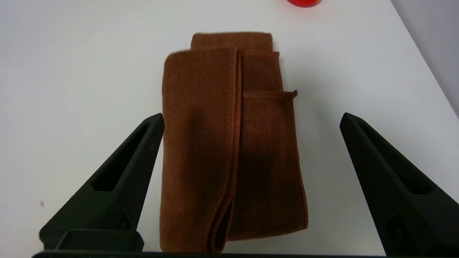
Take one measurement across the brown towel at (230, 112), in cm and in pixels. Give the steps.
Real size ≈ 17.4 cm
Edges: (228, 33), (234, 240)
Size in the image = √((234 - 228)² + (240 - 33)²) = 207 px
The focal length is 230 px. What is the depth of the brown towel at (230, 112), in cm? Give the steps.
Distance from the camera = focal length × real size / size in the image = 230 × 17.4 / 207 = 19.3 cm
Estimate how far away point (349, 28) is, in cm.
25.7
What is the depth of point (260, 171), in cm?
16.9
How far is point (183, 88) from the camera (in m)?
0.177
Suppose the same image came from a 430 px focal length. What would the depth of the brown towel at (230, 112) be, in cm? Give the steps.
Distance from the camera = focal length × real size / size in the image = 430 × 17.4 / 207 = 36.1 cm
